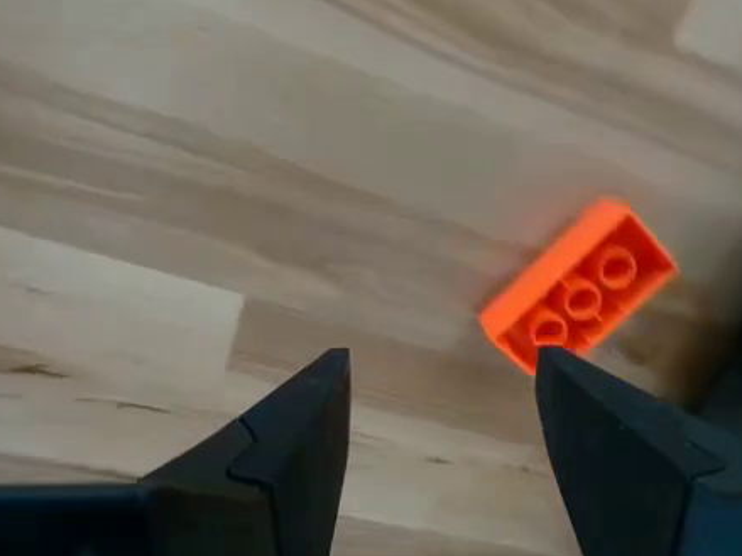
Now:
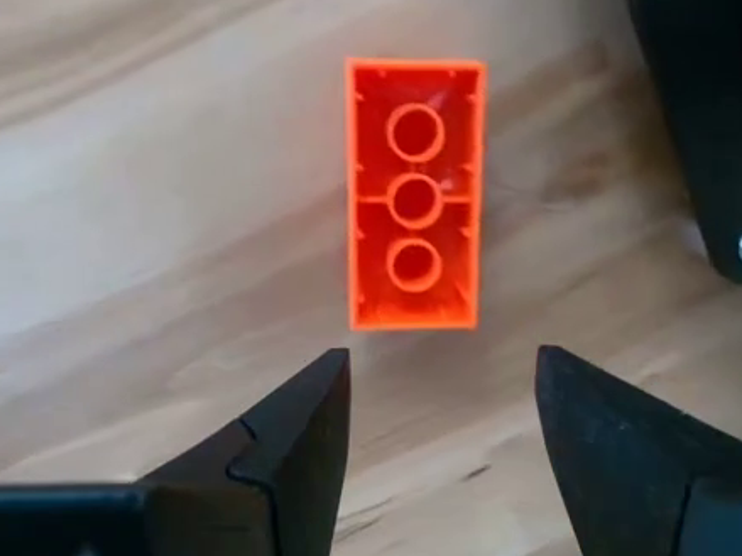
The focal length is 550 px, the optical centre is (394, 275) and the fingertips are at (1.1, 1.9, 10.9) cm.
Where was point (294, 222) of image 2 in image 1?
[490, 242]
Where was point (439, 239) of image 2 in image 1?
[572, 330]
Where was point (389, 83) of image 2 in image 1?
[631, 235]
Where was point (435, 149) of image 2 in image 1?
[616, 285]
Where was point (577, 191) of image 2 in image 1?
[633, 356]
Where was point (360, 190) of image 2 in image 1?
[565, 275]
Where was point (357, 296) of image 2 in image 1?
[506, 325]
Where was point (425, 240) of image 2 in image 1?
[566, 325]
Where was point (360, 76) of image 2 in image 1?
[625, 221]
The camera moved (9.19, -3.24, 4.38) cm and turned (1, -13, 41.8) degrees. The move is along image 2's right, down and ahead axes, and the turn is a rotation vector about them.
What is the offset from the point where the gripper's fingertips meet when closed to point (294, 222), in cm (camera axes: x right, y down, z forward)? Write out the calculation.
Same point in image 1: (490, 242)
Lens distortion: small
With the camera's turn undone = (490, 242) rotated by (-1, 13, -41.8) degrees = (567, 145)
Parallax in x = 567 - 294 = 273 px
Pixels from centre = 567 - 394 = 173 px
Depth = (focal length * move right - pixels from centre * move ahead) / parallax = (550 * 9.19 - 173 * 4.38) / 273 = (5054.5 - 757.74) / 273 = 4296.76 / 273 = 15.7 cm
Right of the camera = (x - centre x) * depth / focal length = (294 - 394) * 15.7 / 550 = -2.9 cm
Down from the camera = (y - centre y) * depth / focal length = (222 - 275) * 15.7 / 550 = -1.5 cm
Offset = (right, down, depth) - fingertips = (-2.9, -1.5, 15.7) - (1.1, 1.9, 10.9) = (-4.0, -3.4, 4.8) cm
Is that point where the fingertips would close? no
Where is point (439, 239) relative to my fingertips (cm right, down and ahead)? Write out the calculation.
Same point in image 1: (572, 330)
Lens distortion: small
With the camera's turn undone = (572, 330) rotated by (-1, 13, -41.8) degrees = (706, 151)
Parallax in x = 706 - 439 = 267 px
Pixels from centre = 706 - 394 = 312 px
Depth = (focal length * move right - pixels from centre * move ahead) / parallax = (550 * 9.19 - 312 * 4.38) / 267 = (5054.5 - 1366.56) / 267 = 3687.94 / 267 = 13.8 cm
Right of the camera = (x - centre x) * depth / focal length = (439 - 394) * 13.8 / 550 = 1.1 cm
Down from the camera = (y - centre y) * depth / focal length = (239 - 275) * 13.8 / 550 = -0.9 cm
Offset = (right, down, depth) - fingertips = (1.1, -0.9, 13.8) - (1.1, 1.9, 10.9) = (0.0, -2.8, 2.9) cm
Is that point where the fingertips would close? no
